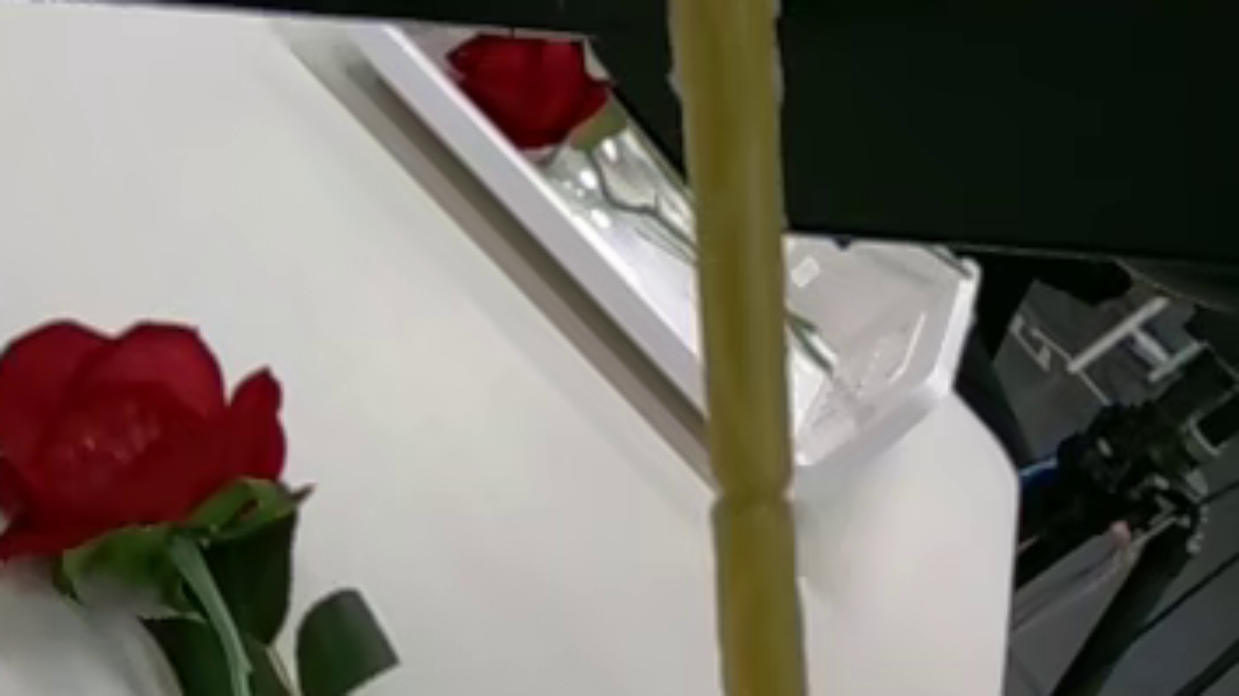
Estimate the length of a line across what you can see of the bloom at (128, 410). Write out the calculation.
Actual size ~ 5.4 cm
Opposite edges: (124, 333), (134, 522)
Size in the image = sqrt((134 - 124)**2 + (522 - 333)**2) = 189 px
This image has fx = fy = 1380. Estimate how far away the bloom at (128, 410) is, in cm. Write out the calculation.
Distance from the camera = focal length * actual size / size in the image = 1380 * 5.4 / 189 = 39.4 cm
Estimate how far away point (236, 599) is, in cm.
40.9
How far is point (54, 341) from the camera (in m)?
0.383
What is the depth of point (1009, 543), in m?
1.030
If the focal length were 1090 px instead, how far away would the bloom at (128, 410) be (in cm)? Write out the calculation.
Distance from the camera = focal length * actual size / size in the image = 1090 * 5.4 / 189 = 31.1 cm
